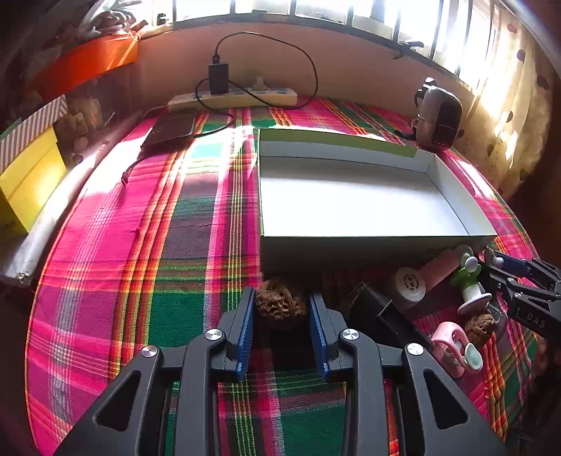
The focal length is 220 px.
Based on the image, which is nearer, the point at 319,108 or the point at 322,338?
the point at 322,338

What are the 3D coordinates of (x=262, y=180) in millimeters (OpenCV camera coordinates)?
(-17, -55, 199)

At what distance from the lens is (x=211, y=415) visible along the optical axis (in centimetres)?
4.3

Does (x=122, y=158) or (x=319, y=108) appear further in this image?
(x=319, y=108)

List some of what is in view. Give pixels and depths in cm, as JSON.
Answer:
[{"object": "wrinkled brown walnut", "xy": [280, 309], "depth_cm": 10.6}, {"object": "empty white box", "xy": [350, 247], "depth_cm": 12.7}]

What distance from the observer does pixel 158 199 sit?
7.08 inches

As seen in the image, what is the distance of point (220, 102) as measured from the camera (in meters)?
0.341

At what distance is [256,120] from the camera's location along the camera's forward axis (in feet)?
1.006

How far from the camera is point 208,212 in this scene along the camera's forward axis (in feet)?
0.566

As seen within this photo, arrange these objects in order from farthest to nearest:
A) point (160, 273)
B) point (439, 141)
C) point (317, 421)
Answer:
point (439, 141)
point (160, 273)
point (317, 421)

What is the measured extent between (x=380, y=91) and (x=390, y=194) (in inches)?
18.23

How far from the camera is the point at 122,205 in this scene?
0.565ft

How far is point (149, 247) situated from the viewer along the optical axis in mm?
145

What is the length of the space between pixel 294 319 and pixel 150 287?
98mm

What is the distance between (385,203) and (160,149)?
0.911ft

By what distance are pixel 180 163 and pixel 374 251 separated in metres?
0.215

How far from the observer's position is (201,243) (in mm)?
153

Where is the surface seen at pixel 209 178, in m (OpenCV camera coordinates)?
(-0.071, -0.060, 0.202)
